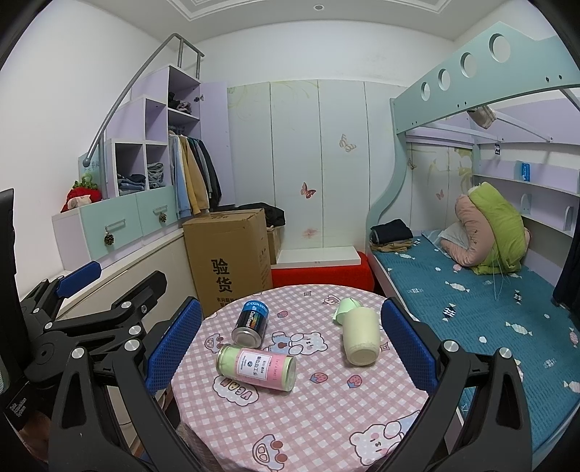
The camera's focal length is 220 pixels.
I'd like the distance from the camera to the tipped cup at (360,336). Estimated at 37.2 centimeters.
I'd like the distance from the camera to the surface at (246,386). Estimated at 34.0 centimeters.
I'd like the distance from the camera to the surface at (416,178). Estimated at 168.6 centimeters.
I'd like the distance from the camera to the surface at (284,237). Estimated at 195.0 centimeters.
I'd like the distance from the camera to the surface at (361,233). Estimated at 188.7 centimeters.
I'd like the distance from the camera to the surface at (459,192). Estimated at 165.8 centimeters.
